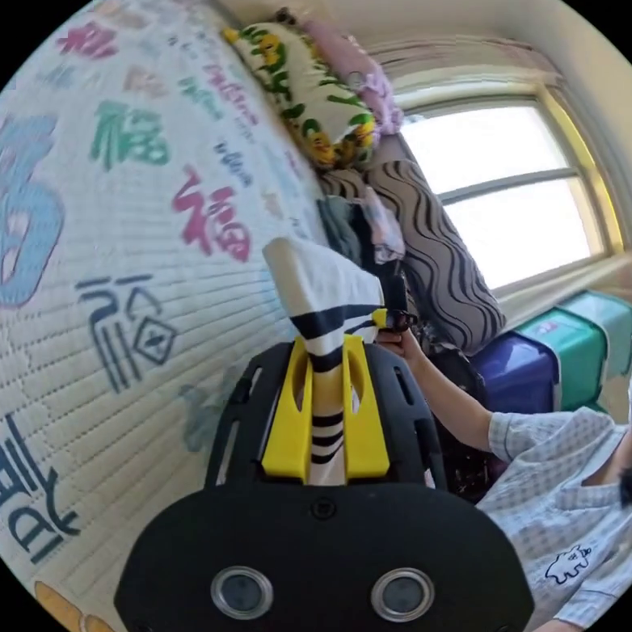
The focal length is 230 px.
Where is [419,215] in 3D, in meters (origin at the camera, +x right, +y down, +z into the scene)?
(0.570, -0.570, 1.118)

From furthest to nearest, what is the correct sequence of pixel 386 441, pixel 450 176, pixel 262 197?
pixel 450 176 > pixel 262 197 > pixel 386 441

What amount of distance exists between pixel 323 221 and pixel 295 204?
0.292 meters

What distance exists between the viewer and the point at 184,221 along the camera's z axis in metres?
0.230

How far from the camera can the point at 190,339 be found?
0.199 m

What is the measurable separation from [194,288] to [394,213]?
120.7 cm

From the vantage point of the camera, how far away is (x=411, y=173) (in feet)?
3.744

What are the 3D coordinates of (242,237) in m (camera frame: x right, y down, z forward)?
(-0.112, -0.121, 0.328)

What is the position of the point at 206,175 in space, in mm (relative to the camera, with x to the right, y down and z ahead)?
(-163, -207, 278)

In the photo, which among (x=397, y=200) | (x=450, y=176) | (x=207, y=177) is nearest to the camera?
(x=207, y=177)

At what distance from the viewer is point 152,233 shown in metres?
0.186

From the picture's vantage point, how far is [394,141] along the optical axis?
1.283 metres

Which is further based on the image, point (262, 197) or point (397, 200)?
point (397, 200)

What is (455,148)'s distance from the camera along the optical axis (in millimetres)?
1397

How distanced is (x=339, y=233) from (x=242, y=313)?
27.38 inches

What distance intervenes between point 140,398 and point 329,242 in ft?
2.688

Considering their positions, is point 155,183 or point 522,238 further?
point 522,238

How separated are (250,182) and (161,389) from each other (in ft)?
1.330

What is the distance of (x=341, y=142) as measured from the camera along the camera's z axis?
107.6 centimetres

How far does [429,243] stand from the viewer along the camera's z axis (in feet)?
3.646

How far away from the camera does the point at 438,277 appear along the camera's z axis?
3.643ft

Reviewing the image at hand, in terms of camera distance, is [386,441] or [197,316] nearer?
[386,441]

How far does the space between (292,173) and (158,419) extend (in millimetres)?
811
